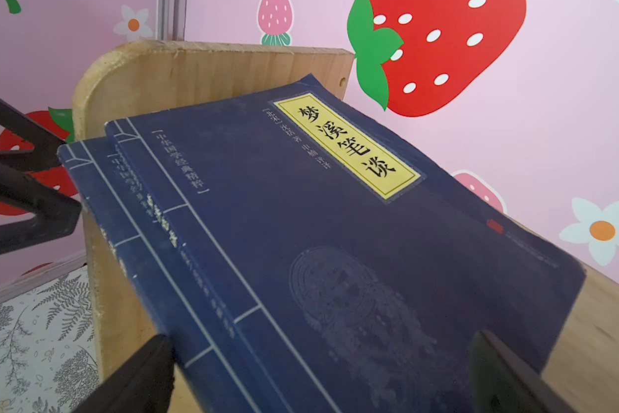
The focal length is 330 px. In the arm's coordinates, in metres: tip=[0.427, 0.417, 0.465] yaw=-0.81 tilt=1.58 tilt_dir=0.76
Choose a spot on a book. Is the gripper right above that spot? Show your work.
Book: at (357, 263)
Where the gripper would land: (314, 363)
Error right in the image ≈ 0.015 m
Error up in the image ≈ 0.036 m
Image right, in the arm's axes = (cos(yaw), sin(yaw)) = (cos(-0.81), sin(-0.81)) = (0.689, -0.724)
Image up, in the arm's axes = (-sin(yaw), cos(yaw)) = (0.724, 0.689)
Move = error right × image right + error up × image up = 0.015 × (0.689, -0.724) + 0.036 × (0.724, 0.689) = (0.036, 0.014) m
New position = tip + move = (0.427, 0.417) + (0.036, 0.014) = (0.463, 0.431) m
Length of the move = √(0.036² + 0.014²) = 0.039 m
Lined up (within 0.02 m)? 0.039 ≥ 0.02, so no
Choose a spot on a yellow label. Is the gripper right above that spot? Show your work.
Yellow label: at (367, 160)
Where the gripper would land: (314, 363)
Error right in the image ≈ 0.023 m
Error up in the image ≈ 0.100 m
Image right, in the arm's axes = (cos(yaw), sin(yaw)) = (cos(-0.81), sin(-0.81)) = (0.689, -0.724)
Image up, in the arm's axes = (-sin(yaw), cos(yaw)) = (0.724, 0.689)
Move = error right × image right + error up × image up = 0.023 × (0.689, -0.724) + 0.100 × (0.724, 0.689) = (0.088, 0.052) m
New position = tip + move = (0.427, 0.417) + (0.088, 0.052) = (0.515, 0.469) m
Length of the move = √(0.088² + 0.052²) = 0.102 m
Lined up (within 0.02 m)? 0.102 ≥ 0.02, so no
